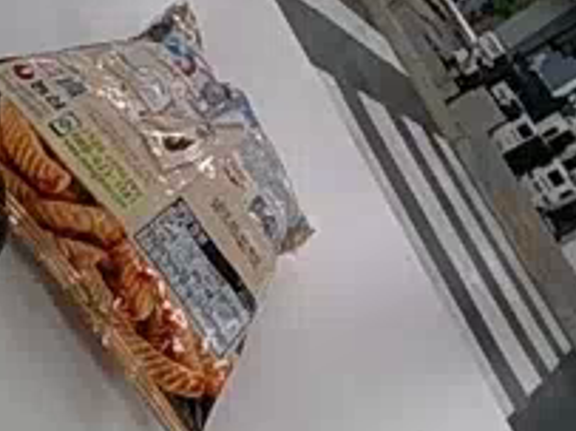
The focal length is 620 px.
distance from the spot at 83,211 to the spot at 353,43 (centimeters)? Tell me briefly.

Approximately 531.1 centimetres.

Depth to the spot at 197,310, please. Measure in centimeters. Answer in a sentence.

It's 22.7 centimetres away.

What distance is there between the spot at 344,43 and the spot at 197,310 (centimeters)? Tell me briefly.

Somewhere around 499.8 centimetres.

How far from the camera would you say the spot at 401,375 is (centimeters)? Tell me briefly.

47.6 centimetres, roughly.

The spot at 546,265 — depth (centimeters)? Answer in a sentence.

I'd say 690.7 centimetres.

